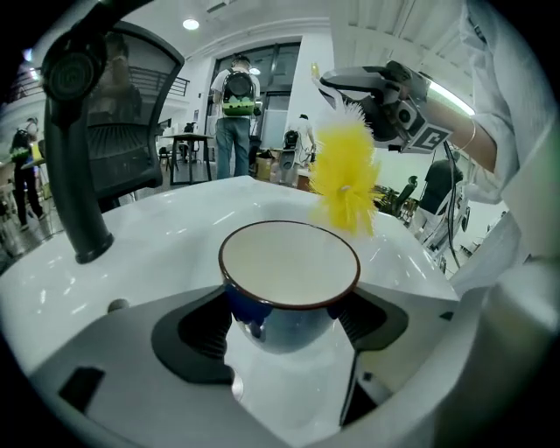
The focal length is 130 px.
From the viewpoint of this photo, the dark table at <190, 139> is 4.7 ft away.
The green backpack at <235, 105> lies at roughly 3.1 ft from the camera.
Measured from the camera, the farther of point <268, 314> and point <300, 110> is point <300, 110>.
The z-distance from the camera to point <220, 134> is 3.8 ft.
